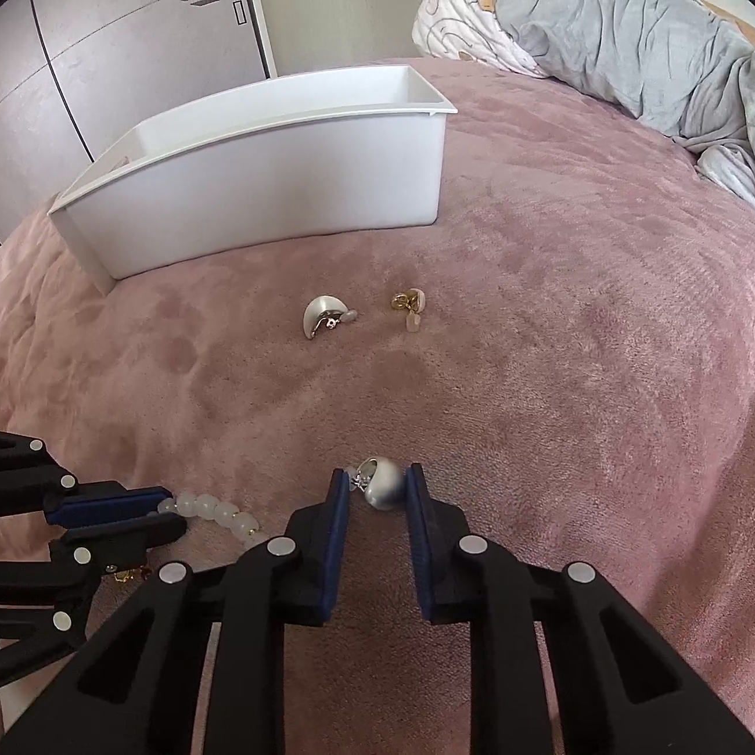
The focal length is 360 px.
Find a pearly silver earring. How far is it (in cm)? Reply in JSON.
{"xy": [380, 478], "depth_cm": 11.8}
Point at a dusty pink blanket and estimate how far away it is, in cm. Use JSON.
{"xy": [618, 381], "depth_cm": 13.7}
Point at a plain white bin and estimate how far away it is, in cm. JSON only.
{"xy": [344, 148], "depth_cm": 17.7}
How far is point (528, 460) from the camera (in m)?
0.125
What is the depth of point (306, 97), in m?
0.256
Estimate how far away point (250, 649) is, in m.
0.048
